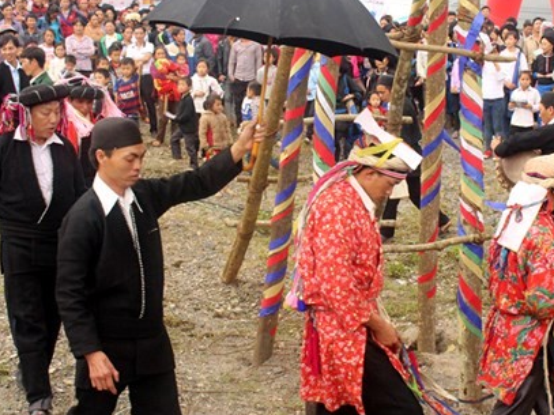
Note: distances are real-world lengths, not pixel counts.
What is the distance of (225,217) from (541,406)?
6.67m

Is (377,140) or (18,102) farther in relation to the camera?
(18,102)

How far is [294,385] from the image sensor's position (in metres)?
6.17

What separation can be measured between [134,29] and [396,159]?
44.5 ft

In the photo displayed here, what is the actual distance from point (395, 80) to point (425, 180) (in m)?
0.75

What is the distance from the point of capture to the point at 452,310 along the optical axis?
7.79m

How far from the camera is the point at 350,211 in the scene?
3963 mm

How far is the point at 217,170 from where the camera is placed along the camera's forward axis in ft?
14.4

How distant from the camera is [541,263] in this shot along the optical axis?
440cm

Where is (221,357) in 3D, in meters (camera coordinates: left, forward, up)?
(0.43, 6.73, -1.16)

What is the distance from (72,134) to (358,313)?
9.72 feet

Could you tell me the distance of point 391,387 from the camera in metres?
4.07

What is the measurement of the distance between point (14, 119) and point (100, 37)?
12093mm

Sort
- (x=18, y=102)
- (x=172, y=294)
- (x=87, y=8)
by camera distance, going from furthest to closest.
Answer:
(x=87, y=8), (x=172, y=294), (x=18, y=102)

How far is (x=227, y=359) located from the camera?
6.67m

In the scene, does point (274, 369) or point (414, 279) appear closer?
point (274, 369)

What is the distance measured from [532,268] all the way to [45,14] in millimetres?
15186

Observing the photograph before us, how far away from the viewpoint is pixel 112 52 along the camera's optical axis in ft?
53.8

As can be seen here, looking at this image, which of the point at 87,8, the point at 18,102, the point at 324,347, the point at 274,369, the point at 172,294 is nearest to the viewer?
the point at 324,347

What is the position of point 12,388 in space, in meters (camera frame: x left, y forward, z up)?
(1.84, 6.24, -1.27)

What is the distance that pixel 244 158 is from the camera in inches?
173

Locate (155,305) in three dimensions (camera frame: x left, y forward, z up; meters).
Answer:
(0.58, 4.25, -0.47)

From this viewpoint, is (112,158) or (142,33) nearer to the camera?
(112,158)
